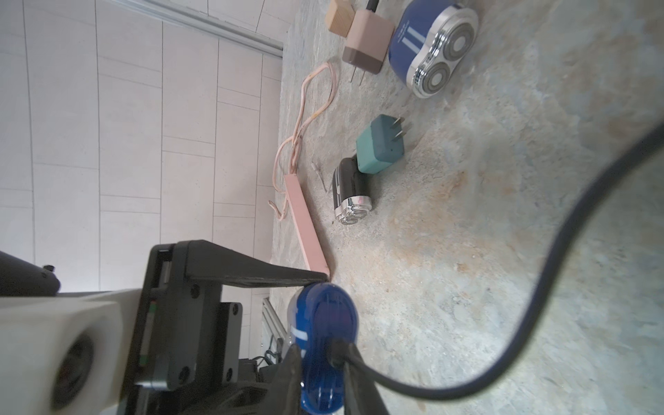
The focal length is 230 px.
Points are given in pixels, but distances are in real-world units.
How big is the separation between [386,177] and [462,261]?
114 mm

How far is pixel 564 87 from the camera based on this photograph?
128 millimetres

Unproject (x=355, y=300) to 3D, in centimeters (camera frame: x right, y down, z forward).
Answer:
(4.4, 9.8, 30.5)

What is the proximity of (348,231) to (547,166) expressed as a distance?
21.6 cm

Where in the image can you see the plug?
(335, 354)

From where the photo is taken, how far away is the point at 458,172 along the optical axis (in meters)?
0.183

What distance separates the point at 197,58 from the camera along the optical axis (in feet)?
2.098

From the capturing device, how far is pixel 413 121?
0.223 m

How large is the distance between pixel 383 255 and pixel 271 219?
1.829ft

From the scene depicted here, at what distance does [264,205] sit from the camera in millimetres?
751

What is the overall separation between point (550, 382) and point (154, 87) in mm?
844

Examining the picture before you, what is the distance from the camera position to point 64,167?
0.552 meters

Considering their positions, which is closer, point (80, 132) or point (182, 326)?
point (182, 326)

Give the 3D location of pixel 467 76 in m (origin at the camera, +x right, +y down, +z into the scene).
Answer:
(0.111, -0.102, 0.177)

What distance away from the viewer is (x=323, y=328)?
125 mm

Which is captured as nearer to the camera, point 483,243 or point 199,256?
point 199,256

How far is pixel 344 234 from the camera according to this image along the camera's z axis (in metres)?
0.333

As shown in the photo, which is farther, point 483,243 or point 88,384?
point 483,243
